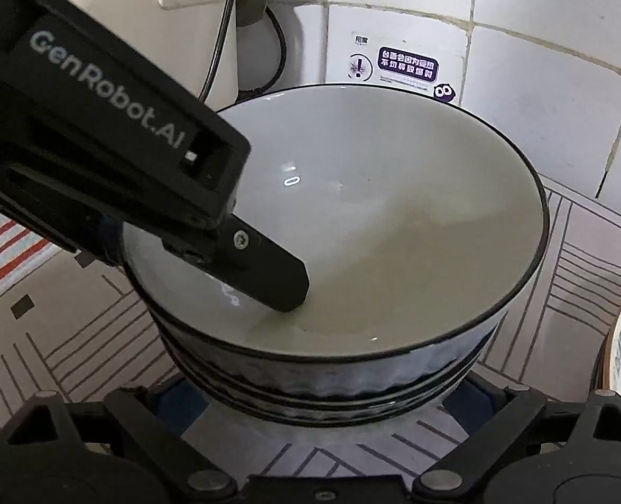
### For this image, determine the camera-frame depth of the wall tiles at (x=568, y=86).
Approx. 26 cm

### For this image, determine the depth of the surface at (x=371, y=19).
Approx. 33 cm

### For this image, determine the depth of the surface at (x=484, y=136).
Approx. 11 cm

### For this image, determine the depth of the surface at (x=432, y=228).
Approx. 13 cm

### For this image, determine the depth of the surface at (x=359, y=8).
Approx. 33 cm

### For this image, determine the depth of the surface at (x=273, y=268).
Approx. 11 cm

